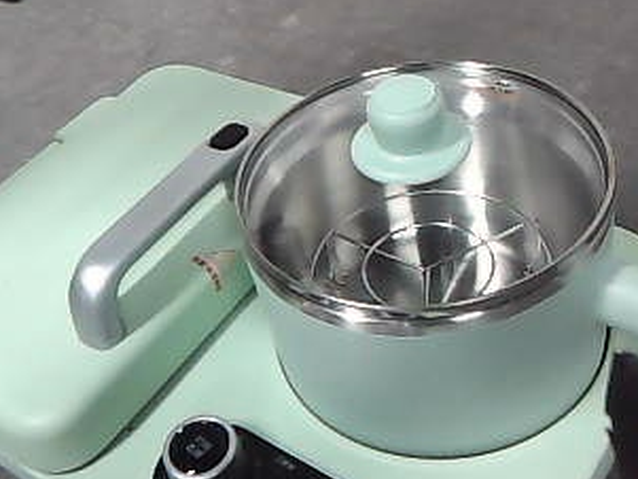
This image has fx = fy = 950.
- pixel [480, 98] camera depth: 43 cm.
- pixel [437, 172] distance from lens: 39 cm.
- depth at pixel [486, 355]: 37 cm.
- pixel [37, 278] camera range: 49 cm.
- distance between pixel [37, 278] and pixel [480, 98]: 24 cm.
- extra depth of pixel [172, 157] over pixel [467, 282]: 13 cm.
